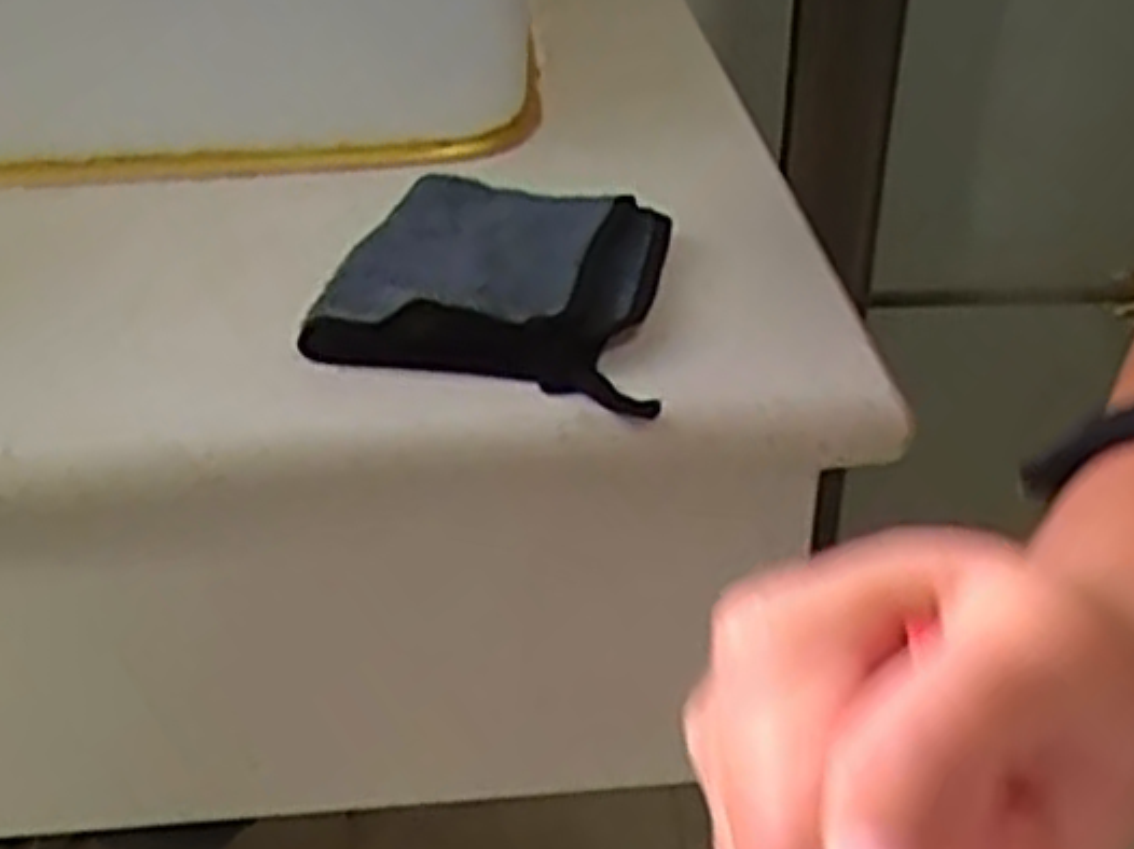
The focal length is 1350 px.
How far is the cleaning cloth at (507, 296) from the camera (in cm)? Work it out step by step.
Edge pixels: (297, 340), (660, 404)
Real size: about 13.4 cm
Size in pixels = sqrt((660 - 297)^2 + (404 - 340)^2) = 369 px
Depth = focal length * real size / size in pixels = 1350 * 13.4 / 369 = 49.0 cm
